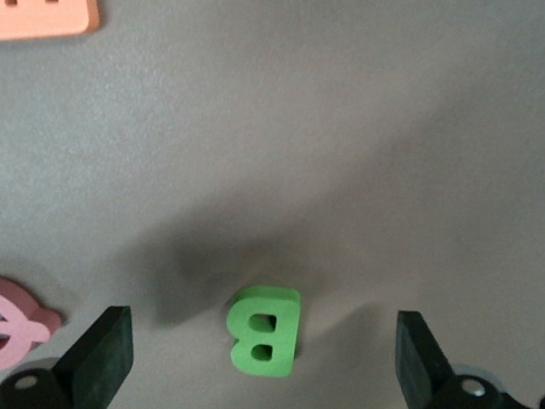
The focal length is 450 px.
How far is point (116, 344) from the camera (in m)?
0.14
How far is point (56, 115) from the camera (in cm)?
14.4
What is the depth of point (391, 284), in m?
0.16
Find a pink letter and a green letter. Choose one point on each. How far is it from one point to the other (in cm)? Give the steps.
Pink letter: at (29, 324), depth ≈ 15.4 cm
Green letter: at (264, 313), depth ≈ 15.4 cm
Difference in the image plane ≈ 8.1 cm
Depth difference = 15.4 - 15.4 = 0.0 cm
Total distance = sqrt(difference in the image plane^2 + depth difference^2) = sqrt(8.1^2 + 0.0^2) = 8.1 cm
